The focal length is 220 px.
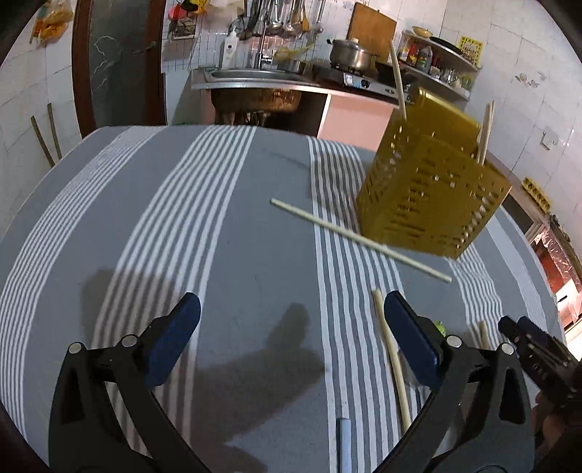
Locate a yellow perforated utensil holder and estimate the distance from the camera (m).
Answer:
(433, 189), 0.178 m

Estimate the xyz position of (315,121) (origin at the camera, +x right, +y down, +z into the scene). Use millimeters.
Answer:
(127, -562, 1049)

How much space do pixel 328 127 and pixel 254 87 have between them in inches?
17.61

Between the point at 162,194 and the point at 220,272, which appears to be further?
the point at 162,194

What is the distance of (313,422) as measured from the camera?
0.108m

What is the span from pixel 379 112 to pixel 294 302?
134.2 centimetres

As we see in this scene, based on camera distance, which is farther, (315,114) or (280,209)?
(315,114)

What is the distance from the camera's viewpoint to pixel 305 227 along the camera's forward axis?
8.89 inches

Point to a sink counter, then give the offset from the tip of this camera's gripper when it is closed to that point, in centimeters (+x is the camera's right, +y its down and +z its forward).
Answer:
(255, 78), offset (-15.1, -68.2, 65.5)

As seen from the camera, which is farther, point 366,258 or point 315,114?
point 315,114

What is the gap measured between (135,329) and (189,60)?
1450 millimetres

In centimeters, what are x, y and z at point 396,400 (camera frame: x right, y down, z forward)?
(8.1, 12.9, 12.1)

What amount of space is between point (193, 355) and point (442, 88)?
2395mm

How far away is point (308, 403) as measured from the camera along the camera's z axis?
118mm

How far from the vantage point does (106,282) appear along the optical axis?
0.457 ft

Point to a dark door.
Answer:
(120,62)

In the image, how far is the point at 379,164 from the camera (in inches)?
8.75

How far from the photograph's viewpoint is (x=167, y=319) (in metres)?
0.077

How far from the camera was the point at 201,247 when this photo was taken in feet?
0.614

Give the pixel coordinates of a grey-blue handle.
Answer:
[344, 448]

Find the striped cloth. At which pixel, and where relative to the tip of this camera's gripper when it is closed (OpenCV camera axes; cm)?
[218, 255], offset (-6.2, -1.4, 5.5)

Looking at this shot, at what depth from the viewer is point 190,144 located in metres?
0.298
